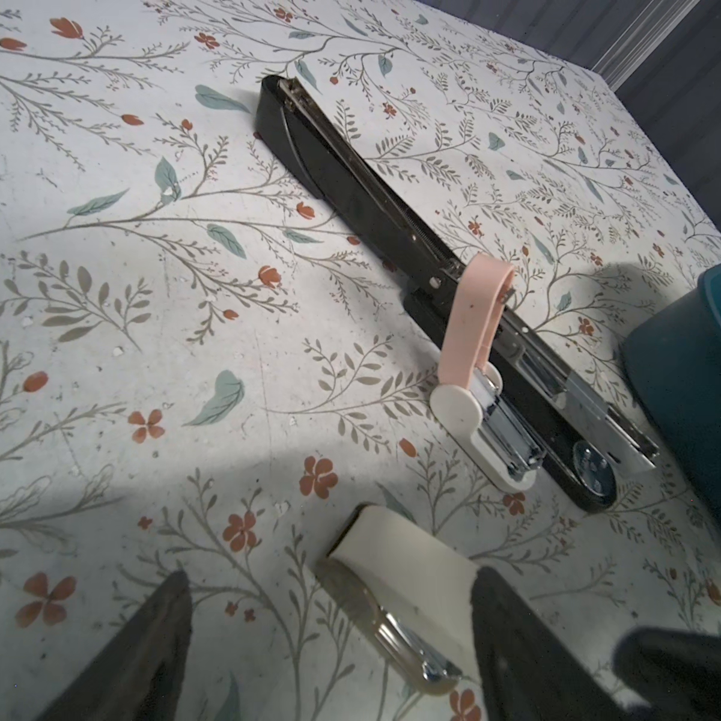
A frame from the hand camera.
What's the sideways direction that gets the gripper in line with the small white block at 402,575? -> right
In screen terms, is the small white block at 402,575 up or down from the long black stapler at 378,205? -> down
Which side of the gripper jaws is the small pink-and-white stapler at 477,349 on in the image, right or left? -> right
